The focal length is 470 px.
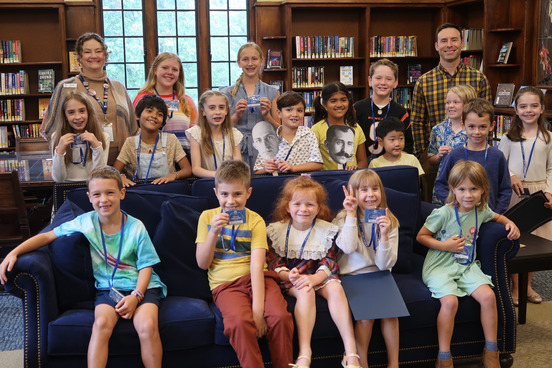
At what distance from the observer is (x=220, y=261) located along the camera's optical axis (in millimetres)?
2184

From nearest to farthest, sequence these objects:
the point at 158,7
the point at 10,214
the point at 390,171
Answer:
the point at 390,171 → the point at 10,214 → the point at 158,7

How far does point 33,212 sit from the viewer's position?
348 cm

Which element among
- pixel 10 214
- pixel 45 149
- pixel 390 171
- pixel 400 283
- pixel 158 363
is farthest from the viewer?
pixel 45 149

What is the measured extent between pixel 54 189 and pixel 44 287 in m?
0.70

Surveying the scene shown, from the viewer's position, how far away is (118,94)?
10.7 ft

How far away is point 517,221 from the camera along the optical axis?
9.38 ft

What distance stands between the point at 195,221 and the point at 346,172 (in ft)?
2.95

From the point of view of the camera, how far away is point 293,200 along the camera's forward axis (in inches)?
86.7

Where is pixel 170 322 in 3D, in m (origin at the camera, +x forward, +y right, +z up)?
(1.96, -0.44, -0.57)

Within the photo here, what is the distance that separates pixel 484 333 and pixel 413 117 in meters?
1.91

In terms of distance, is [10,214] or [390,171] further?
[10,214]

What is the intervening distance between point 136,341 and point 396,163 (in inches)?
74.1

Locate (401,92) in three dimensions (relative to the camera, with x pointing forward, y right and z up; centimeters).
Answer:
(616, 163, 119)

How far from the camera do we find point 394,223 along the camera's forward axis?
2.21 meters

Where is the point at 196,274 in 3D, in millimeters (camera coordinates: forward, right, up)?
(2227, -374, -426)

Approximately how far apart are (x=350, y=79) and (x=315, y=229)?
13.7 ft

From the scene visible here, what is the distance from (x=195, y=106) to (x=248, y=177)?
1461 mm

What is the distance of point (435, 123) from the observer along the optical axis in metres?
3.55

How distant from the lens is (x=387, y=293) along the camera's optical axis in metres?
2.10

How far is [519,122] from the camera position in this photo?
10.1ft

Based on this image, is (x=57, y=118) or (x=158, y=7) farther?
(x=158, y=7)

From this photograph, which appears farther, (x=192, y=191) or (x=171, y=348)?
(x=192, y=191)
